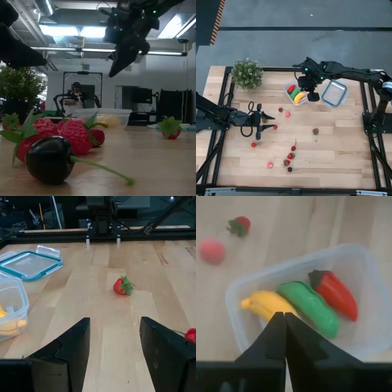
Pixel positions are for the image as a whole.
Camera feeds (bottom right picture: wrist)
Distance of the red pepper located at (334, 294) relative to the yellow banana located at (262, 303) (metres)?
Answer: ~0.090 m
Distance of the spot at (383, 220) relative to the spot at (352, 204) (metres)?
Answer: ~0.053 m
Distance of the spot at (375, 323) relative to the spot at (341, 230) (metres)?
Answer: ~0.141 m
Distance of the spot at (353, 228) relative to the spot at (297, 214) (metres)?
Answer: ~0.085 m
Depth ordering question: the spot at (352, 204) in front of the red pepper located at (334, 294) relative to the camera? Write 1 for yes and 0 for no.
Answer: 0
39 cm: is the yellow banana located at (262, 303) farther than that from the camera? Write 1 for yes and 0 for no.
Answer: 0
